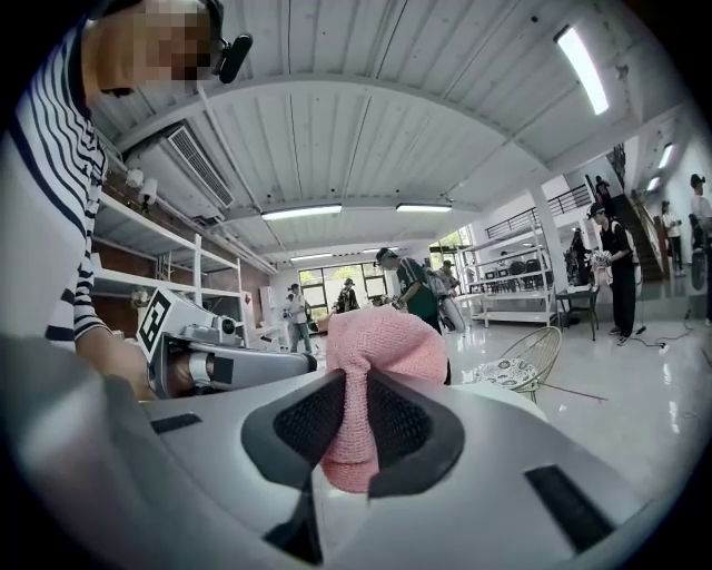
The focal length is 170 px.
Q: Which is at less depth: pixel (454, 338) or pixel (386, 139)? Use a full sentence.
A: Comparing pixel (454, 338) and pixel (386, 139), the smaller distance from the camera belongs to pixel (386, 139).
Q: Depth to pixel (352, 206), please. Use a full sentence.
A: Relative to the camera, pixel (352, 206) sits at a depth of 268 centimetres.
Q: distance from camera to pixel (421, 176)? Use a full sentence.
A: Relative to the camera, pixel (421, 176) sits at a depth of 228 centimetres.
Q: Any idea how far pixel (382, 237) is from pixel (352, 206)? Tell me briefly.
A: The Euclidean distance from pixel (382, 237) to pixel (352, 206) measures 197 centimetres.
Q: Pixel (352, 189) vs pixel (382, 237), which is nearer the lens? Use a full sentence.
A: Of pixel (352, 189) and pixel (382, 237), nearest the camera position is pixel (352, 189).
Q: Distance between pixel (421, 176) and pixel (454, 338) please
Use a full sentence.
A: Pixel (454, 338) lies at a distance from pixel (421, 176) of about 291 centimetres.
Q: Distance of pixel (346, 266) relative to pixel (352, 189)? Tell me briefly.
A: The estimated distance from pixel (346, 266) to pixel (352, 189) is 258 centimetres.
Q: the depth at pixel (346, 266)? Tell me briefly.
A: The camera's distance to pixel (346, 266) comes out to 486 centimetres.
